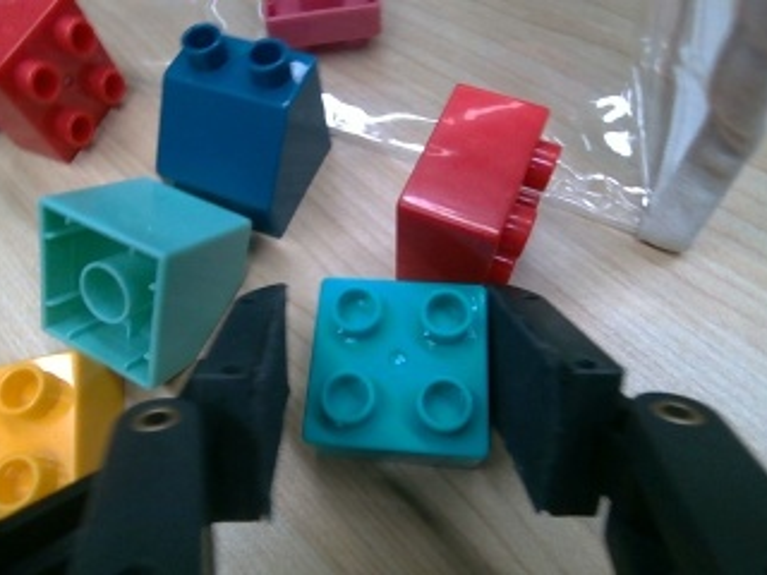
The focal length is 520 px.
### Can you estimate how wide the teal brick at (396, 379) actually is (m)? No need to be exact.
Maybe 0.03 metres.

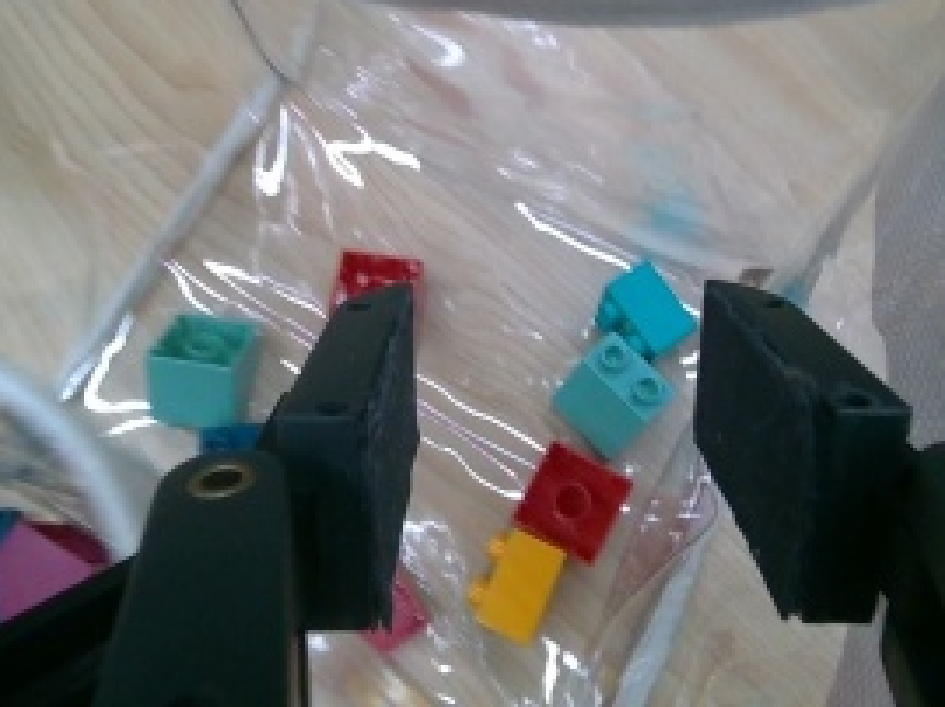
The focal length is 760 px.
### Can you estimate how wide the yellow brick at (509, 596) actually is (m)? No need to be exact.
Maybe 0.02 metres.

